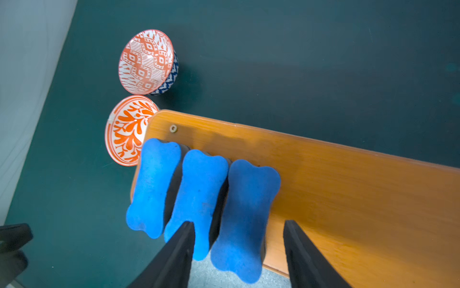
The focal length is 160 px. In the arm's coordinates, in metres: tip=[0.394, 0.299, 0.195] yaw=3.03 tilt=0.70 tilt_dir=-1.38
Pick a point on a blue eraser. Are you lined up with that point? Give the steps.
Blue eraser: pixel (246, 212)
Going straight down, the gripper lands at: (242, 231)
Error right in the picture ≈ 0.002 m
Error up in the picture ≈ 0.010 m
Picture right, in the arm's axes = (cos(yaw), sin(yaw)) = (cos(3.03), sin(3.03)) = (-0.994, 0.111)
Picture up, in the arm's axes = (-sin(yaw), cos(yaw)) = (-0.111, -0.994)
Move = error right * picture right + error up * picture up = 0.002 * (-0.994, 0.111) + 0.010 * (-0.111, -0.994) = (-0.003, -0.010) m
Target = tip + move = (0.394, 0.299) + (-0.003, -0.010) = (0.391, 0.289) m
Distance to move = sqrt((-0.003)^2 + (-0.010)^2) = 0.010 m
Lined up (within 0.02 m)? 0.010 < 0.02, so yes
